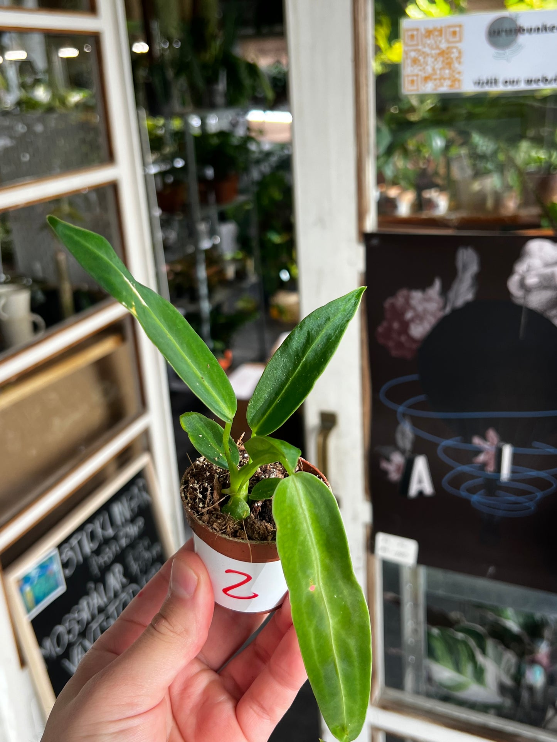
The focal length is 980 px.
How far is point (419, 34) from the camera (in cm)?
59.5
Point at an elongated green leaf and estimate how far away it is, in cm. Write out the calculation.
Location: (153, 318)
Edges: (52, 216), (234, 412)
Size in the image = sqrt((234 - 52)^2 + (412 - 216)^2) = 267 px
True size: about 10.1 cm
Distance = focal length * true size / size in the image = 980 * 10.1 / 267 = 37.1 cm
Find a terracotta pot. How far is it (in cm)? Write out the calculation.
Location: (241, 564)
Edges: (183, 478), (265, 611)
Size in the image = sqrt((265 - 183)^2 + (611 - 478)^2) = 156 px
True size: about 6.5 cm
Distance = focal length * true size / size in the image = 980 * 6.5 / 156 = 40.8 cm
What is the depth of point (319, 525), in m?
0.351
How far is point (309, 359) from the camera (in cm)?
37.9
